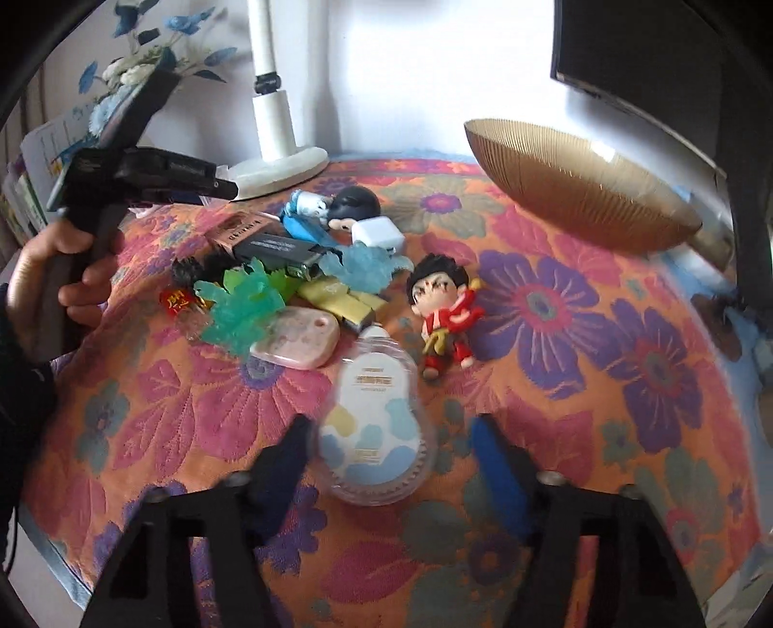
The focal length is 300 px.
The correction-tape dispenser has a width of 40 mm.
From the look of it, the correction-tape dispenser is 103 mm from the camera.
